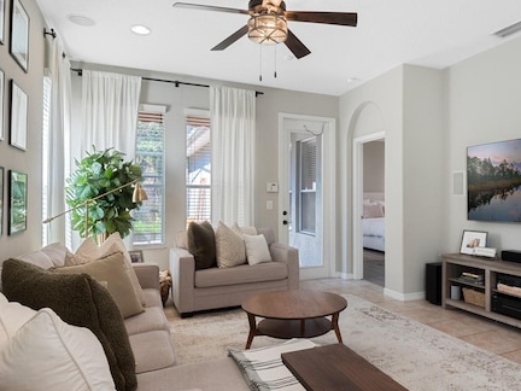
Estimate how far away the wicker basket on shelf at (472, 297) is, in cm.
386.9
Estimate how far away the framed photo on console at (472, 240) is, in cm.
412.1
